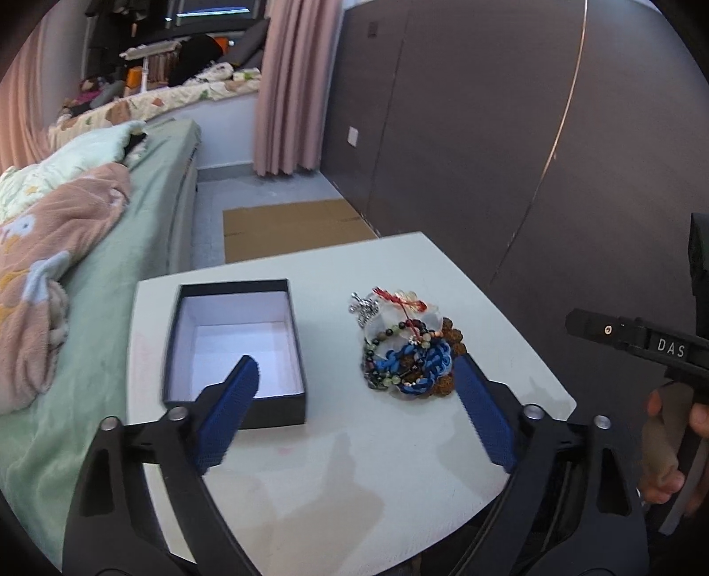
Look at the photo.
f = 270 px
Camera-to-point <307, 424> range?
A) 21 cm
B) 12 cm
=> A
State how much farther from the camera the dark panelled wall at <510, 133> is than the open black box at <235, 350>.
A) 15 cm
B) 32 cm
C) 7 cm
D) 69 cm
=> B
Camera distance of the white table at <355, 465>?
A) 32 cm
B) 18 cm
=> B
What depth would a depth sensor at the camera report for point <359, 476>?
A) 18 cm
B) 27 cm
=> A
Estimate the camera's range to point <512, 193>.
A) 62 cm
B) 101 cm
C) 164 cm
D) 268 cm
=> A
